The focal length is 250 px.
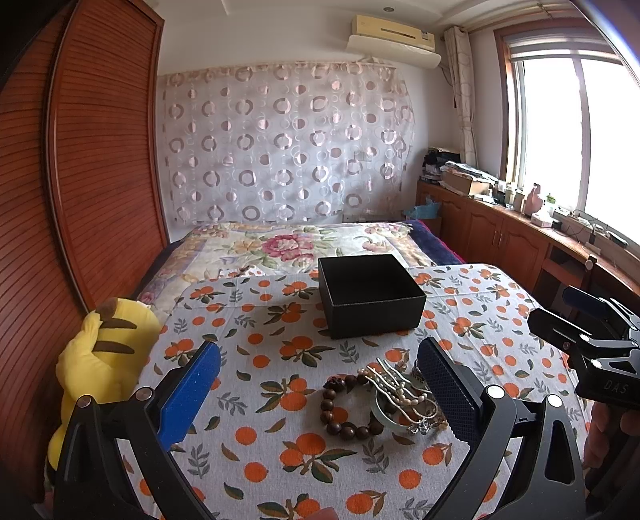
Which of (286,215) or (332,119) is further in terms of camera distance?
(286,215)

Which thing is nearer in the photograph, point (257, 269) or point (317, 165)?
point (257, 269)

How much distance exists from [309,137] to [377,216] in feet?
3.185

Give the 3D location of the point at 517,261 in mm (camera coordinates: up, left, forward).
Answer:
(65, -1212, 1150)

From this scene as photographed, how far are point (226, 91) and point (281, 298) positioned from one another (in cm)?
208.9

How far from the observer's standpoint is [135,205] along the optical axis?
0.857 meters

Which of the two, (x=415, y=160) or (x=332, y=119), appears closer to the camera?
(x=332, y=119)

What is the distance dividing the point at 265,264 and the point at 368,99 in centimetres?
176.6

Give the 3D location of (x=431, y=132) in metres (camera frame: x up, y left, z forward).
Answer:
(1.383, -1.106, 1.959)

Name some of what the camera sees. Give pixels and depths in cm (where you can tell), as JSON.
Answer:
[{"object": "flowered bed", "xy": [296, 244], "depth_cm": 126.5}, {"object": "yellow plush toy", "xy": [106, 352]}, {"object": "brown wooden bead bracelet", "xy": [344, 408]}, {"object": "wooden wardrobe", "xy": [80, 192]}]

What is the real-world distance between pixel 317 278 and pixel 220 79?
6.980 feet

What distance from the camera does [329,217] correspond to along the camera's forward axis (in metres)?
2.268

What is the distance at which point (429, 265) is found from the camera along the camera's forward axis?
1082mm

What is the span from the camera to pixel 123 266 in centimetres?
77.2

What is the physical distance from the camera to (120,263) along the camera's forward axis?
2.467 ft

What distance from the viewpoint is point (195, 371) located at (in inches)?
3.26

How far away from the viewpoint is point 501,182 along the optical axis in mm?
1473

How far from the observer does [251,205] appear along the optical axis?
82.51 inches
